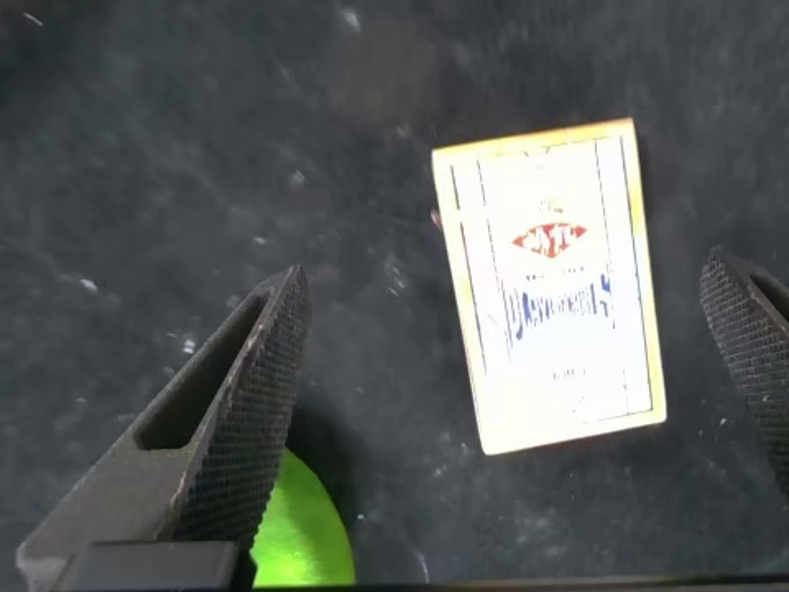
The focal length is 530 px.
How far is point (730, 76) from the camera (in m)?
0.177
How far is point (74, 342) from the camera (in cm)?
17.3
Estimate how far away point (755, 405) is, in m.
0.100
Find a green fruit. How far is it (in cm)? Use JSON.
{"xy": [301, 535], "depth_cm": 14.5}
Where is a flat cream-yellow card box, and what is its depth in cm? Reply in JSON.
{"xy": [553, 313], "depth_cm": 16.7}
